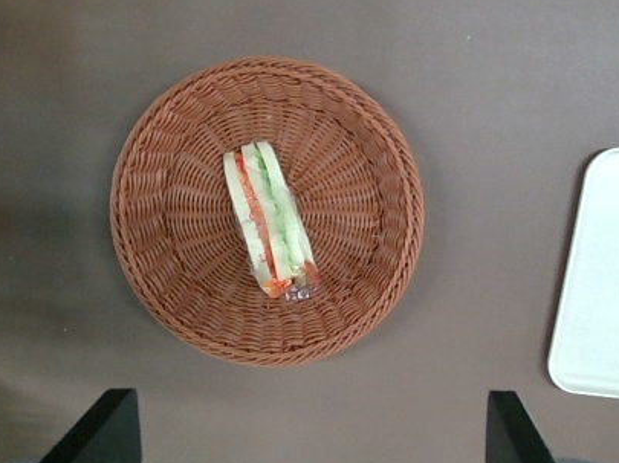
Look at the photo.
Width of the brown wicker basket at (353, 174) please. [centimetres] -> 29.1 cm
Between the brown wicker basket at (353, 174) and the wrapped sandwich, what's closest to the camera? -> the wrapped sandwich
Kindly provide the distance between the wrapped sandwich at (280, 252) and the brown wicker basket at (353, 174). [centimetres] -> 12.2 cm
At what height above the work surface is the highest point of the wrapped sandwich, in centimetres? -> 10.1 cm
